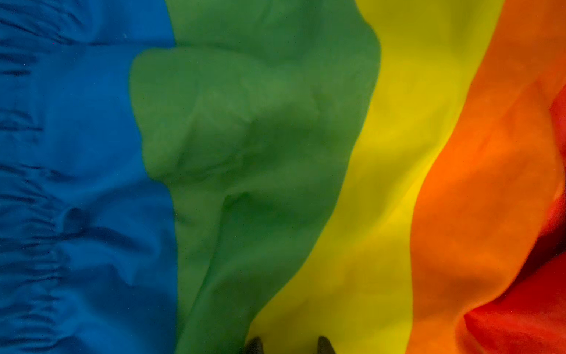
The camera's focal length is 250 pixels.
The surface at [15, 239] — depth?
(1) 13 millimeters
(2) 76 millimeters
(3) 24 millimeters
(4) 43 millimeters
(2) 76 millimeters

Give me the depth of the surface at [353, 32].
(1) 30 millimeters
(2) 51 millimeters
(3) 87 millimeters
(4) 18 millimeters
(3) 87 millimeters

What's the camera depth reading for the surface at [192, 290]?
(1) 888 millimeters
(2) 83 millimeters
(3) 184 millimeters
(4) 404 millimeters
(2) 83 millimeters

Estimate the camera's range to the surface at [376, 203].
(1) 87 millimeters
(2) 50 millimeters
(1) 87 millimeters

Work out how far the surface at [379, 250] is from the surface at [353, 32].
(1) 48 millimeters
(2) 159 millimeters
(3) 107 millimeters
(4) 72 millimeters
(4) 72 millimeters

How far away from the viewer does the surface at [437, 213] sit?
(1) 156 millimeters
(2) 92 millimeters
(2) 92 millimeters

